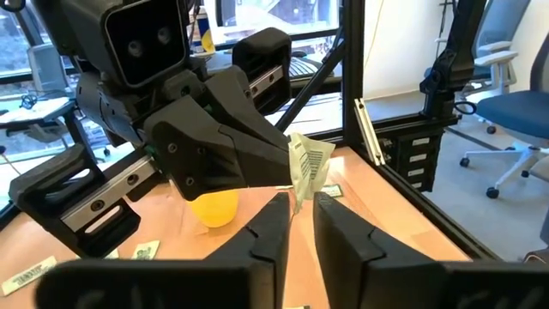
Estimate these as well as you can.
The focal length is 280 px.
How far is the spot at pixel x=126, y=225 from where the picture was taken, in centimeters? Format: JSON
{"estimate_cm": 16.3}
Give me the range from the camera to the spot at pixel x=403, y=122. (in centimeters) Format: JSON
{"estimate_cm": 69.9}
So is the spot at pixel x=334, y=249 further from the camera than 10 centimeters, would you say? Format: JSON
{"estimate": false}
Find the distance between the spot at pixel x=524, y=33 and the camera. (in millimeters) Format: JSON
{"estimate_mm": 2219}
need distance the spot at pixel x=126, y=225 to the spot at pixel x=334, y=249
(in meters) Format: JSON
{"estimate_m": 0.133}
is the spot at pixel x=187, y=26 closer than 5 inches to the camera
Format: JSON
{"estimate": false}
